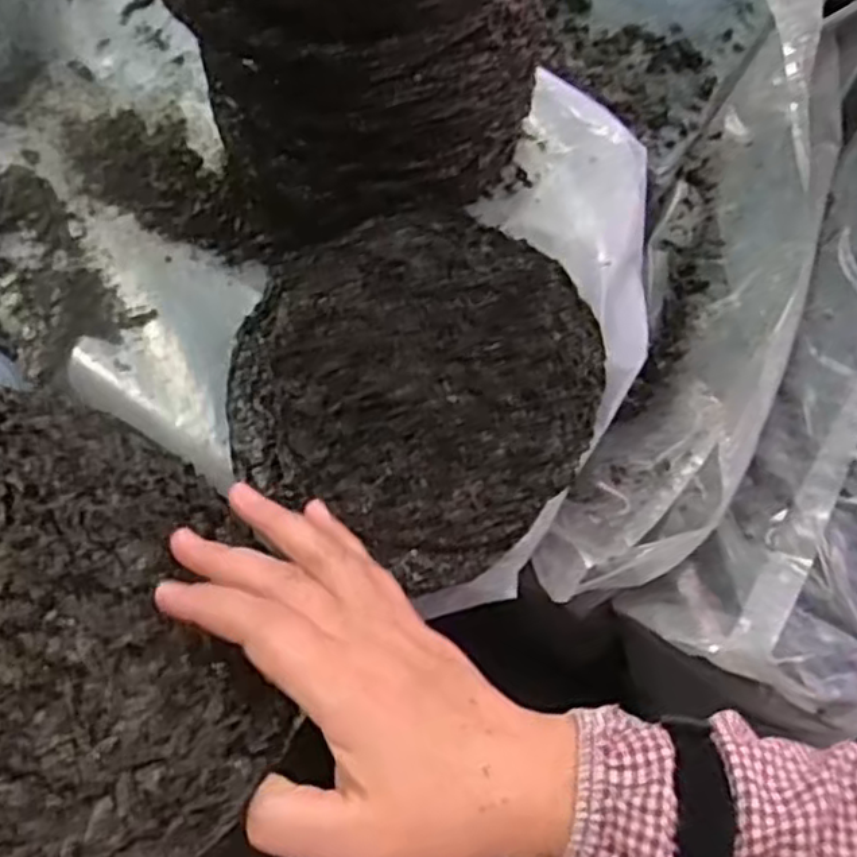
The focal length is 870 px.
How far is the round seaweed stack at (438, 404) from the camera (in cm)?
52.5
